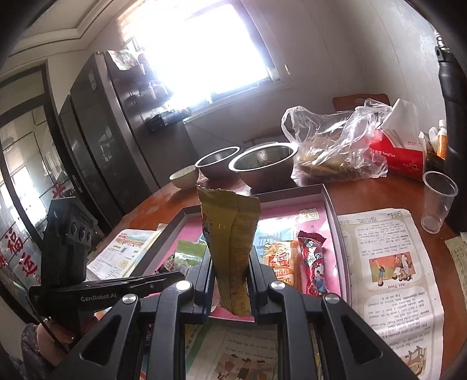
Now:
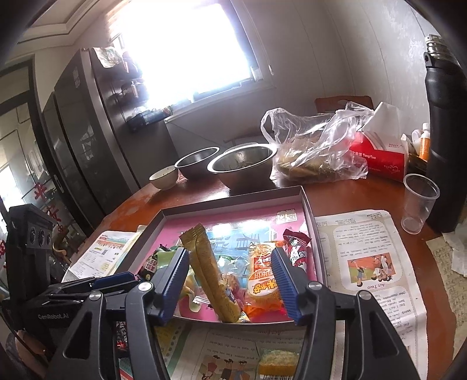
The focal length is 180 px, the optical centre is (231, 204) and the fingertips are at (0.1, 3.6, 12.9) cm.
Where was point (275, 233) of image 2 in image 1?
[297, 231]
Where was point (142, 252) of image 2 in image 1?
[162, 250]
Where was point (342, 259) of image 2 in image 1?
[364, 258]
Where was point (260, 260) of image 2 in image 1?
[275, 259]
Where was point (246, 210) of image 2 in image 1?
[268, 208]
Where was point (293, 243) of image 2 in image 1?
[309, 245]
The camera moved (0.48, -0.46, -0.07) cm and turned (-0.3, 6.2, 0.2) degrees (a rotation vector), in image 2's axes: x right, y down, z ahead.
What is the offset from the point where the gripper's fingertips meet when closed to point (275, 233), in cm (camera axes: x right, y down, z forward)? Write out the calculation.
Same point in image 1: (297, 231)
Lens distortion: small
Corrected for the turn = (297, 231) rotated by (0.3, -6.2, -0.2) degrees = (276, 229)
Disparity in y = 229 - 233 = -4 px, too small to triangulate
Depth ≈ 26.5 cm
Right of the camera = (x - centre x) × depth / focal length = (275 - 231) × 26.5 / 180 = 6.5 cm
Down from the camera = (y - centre y) × depth / focal length = (233 - 204) × 26.5 / 180 = 4.3 cm
From the fingertips = (right, down, depth) - fingertips = (6.5, 4.3, 26.5) - (0.1, 3.6, 12.9) = (6.4, 0.7, 13.6) cm
Would closing now pinch that exact spot? no
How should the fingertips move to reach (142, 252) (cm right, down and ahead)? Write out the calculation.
Same point in image 1: (162, 250)
Lens distortion: too large to triangulate
Depth ≈ 30.7 cm
Right of the camera ≈ -17.2 cm
Down from the camera ≈ 9.1 cm
From the fingertips = (right, down, depth) - fingertips = (-17.2, 9.1, 30.7) - (0.1, 3.6, 12.9) = (-17.3, 5.5, 17.8) cm
Would closing now pinch that exact spot? no
